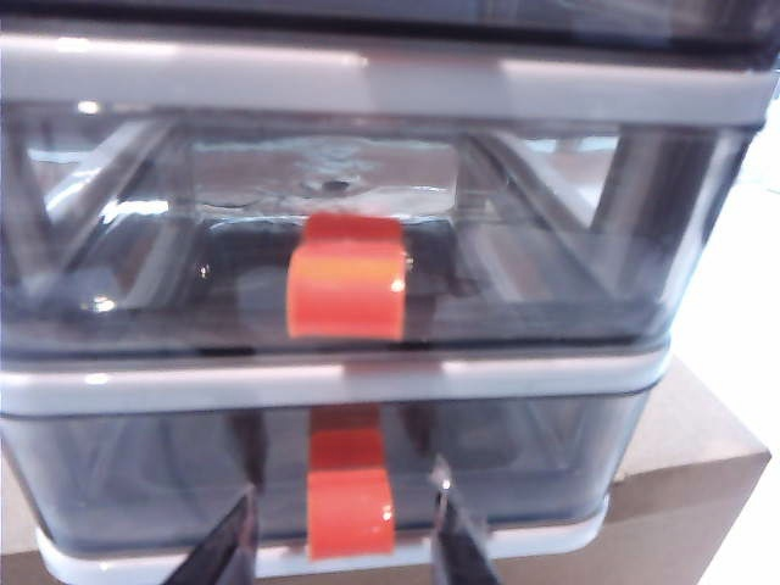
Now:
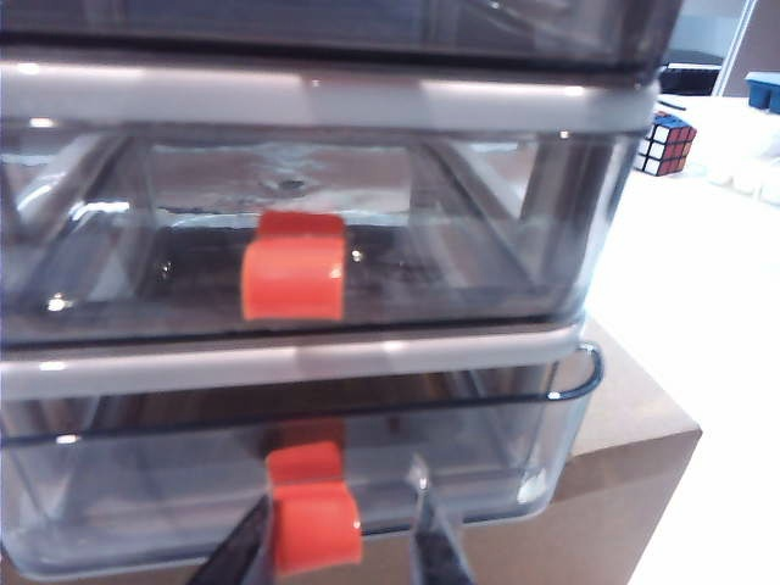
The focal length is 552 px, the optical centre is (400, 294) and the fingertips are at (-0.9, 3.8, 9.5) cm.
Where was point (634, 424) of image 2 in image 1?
[697, 445]
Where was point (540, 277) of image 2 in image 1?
[619, 294]
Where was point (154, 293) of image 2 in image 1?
[190, 300]
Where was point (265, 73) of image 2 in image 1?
[318, 51]
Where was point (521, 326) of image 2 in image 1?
[597, 348]
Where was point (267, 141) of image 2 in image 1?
[315, 133]
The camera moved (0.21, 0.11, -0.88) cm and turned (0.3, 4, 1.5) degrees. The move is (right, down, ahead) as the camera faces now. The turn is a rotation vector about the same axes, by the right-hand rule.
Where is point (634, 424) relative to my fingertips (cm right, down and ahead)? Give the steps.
Match in image 1: (697, 445)
Lens distortion: small
Corrected for the turn = (697, 445) rotated by (-0.3, -4, -1.5) degrees = (653, 436)
Parallax in x = 653 - 634 = 19 px
Pixels from centre = 653 - 400 = 253 px
Depth = (focal length · move right - pixels from centre · move ahead) / parallax = (552 · 0.21 - 253 · (-0.88)) / 19 = (115.92 - (-222.64)) / 19 = 338.56 / 19 = 17.8 cm
Right of the camera = (x - centre x) · depth / focal length = (634 - 400) · 17.8 / 552 = 7.5 cm
Down from the camera = (y - centre y) · depth / focal length = (424 - 294) · 17.8 / 552 = 4.2 cm
From the fingertips = (right, down, depth) - fingertips = (7.5, 4.2, 17.8) - (-0.9, 3.8, 9.5) = (8.4, 0.4, 8.3) cm
Is that point where the fingertips would close? no
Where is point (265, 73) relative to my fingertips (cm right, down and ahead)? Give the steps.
Match in image 1: (318, 51)
Lens distortion: small
Corrected for the turn = (318, 51) rotated by (-0.3, -4, -1.5) degrees = (272, 54)
Parallax in y = 54 - 73 = -19 px
Pixels from centre = 54 - 294 = -240 px
Depth = (focal length · move down - pixels from centre · move ahead) / parallax = (552 · 0.11 - (-240) · (-0.88)) / (-19) = (60.72 - 211.2) / (-19) = -150.48 / (-19) = 7.9 cm
Right of the camera = (x - centre x) · depth / focal length = (265 - 400) · 7.9 / 552 = -1.9 cm
Down from the camera = (y - centre y) · depth / focal length = (73 - 294) · 7.9 / 552 = -3.2 cm
From the fingertips = (right, down, depth) - fingertips = (-1.9, -3.2, 7.9) - (-0.9, 3.8, 9.5) = (-1.0, -7.0, -1.6) cm
Is that point where the fingertips would close? no
